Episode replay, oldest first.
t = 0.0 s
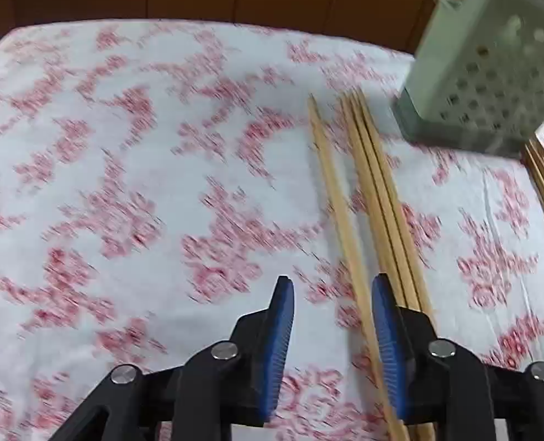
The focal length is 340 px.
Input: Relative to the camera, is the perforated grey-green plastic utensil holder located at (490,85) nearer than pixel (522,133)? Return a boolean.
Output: True
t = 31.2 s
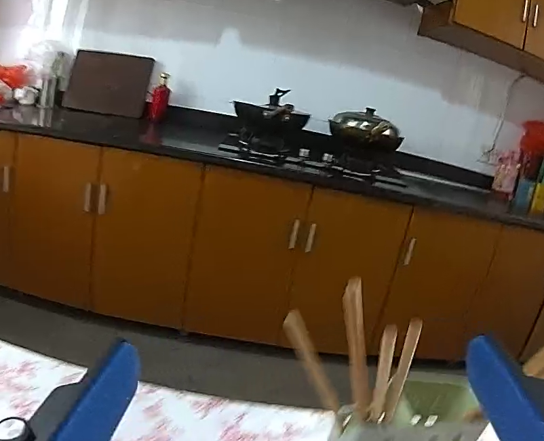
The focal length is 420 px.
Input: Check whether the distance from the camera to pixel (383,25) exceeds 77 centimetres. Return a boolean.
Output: True
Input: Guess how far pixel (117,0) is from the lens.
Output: 171.0 centimetres.
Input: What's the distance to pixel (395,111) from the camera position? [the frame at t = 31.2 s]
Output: 188.6 centimetres.
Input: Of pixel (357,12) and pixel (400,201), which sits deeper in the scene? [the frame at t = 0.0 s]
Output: Pixel (357,12).
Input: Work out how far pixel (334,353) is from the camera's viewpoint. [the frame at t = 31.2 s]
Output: 160.5 centimetres.
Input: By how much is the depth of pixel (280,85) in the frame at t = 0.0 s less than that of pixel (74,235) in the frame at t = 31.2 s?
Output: 118.1 centimetres.
